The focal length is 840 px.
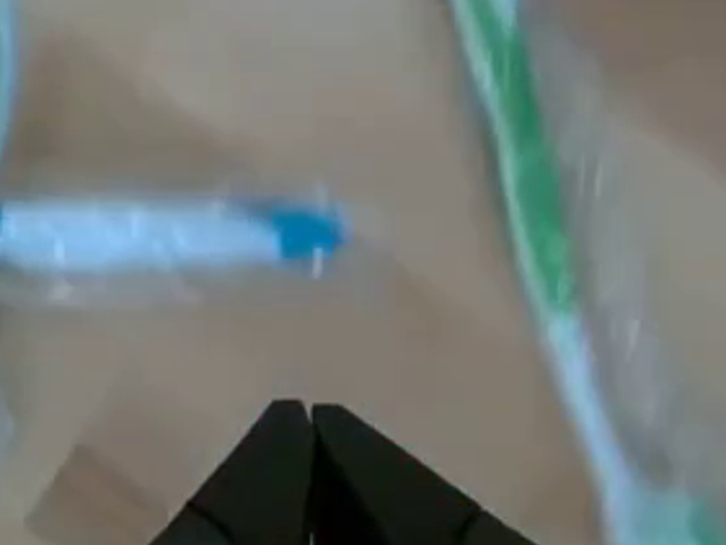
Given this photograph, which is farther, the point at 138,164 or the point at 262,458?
the point at 138,164

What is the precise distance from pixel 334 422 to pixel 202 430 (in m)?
0.069

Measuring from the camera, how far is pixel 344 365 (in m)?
0.161

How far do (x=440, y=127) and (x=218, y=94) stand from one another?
0.132 feet

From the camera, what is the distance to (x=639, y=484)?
0.167m

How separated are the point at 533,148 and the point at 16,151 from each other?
0.310ft

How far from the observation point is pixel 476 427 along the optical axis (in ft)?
0.537

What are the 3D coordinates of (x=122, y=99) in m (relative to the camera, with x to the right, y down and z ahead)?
(-0.044, -0.032, 0.151)

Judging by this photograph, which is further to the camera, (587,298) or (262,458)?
(587,298)

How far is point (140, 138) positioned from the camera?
5.99 inches

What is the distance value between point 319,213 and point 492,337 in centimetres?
3.9

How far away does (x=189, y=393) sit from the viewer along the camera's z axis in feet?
0.525

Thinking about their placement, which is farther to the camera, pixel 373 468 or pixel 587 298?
pixel 587 298

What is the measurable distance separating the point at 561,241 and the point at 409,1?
51mm

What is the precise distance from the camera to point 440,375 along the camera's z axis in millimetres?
162

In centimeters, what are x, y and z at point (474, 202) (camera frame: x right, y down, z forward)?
(1.9, -1.2, 15.7)

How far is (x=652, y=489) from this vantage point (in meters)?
0.167

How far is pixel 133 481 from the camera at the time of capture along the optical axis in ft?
0.532

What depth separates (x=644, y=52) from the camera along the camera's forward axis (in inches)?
6.12

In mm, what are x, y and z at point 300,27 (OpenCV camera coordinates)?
(-11, -44, 151)

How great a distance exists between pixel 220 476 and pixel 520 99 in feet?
0.323
